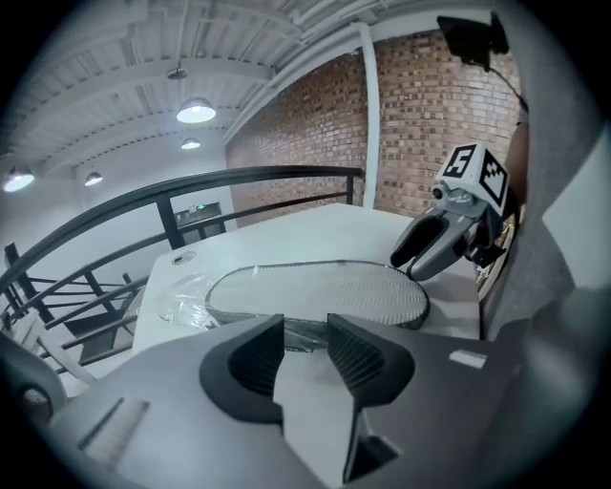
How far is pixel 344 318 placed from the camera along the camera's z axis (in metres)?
0.089

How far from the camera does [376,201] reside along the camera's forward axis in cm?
129.9

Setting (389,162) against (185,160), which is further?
(185,160)

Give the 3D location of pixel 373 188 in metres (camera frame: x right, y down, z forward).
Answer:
(0.617, -0.492, 1.163)

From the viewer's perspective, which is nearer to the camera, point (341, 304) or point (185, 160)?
point (341, 304)

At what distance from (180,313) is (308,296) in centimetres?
19.0

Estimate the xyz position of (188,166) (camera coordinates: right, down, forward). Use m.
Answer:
(-3.698, -2.471, 3.532)

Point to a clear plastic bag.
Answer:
(187, 297)

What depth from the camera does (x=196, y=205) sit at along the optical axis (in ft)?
13.834

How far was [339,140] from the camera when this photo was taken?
135.4 centimetres

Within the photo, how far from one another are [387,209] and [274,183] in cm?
207.3

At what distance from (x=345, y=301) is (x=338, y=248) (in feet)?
0.558

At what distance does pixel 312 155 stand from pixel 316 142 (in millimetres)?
168

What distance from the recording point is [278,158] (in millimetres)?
2251

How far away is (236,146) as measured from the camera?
11.599ft

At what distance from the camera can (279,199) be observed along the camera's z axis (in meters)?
2.629

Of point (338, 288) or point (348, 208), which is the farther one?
point (348, 208)

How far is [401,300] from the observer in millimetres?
141
